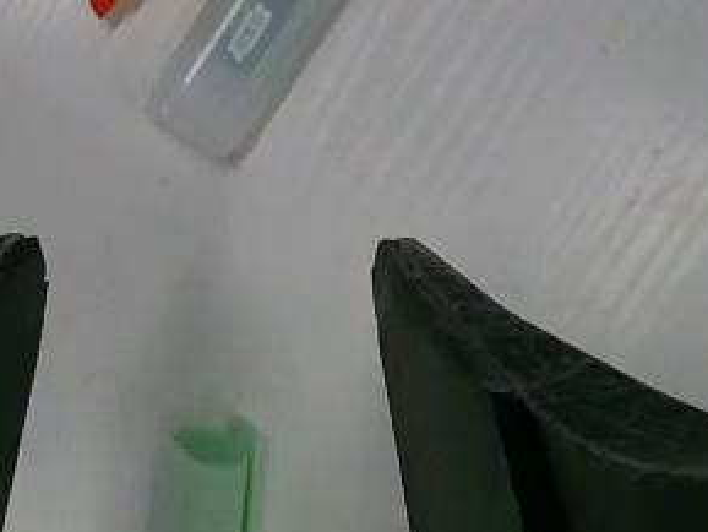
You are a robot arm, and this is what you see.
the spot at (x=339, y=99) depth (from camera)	21.7 centimeters
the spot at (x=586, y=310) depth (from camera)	22.9 centimeters
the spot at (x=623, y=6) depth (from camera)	21.8 centimeters
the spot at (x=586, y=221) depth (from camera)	22.6 centimeters
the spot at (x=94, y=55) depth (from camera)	21.1 centimeters
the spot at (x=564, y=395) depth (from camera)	8.9 centimeters
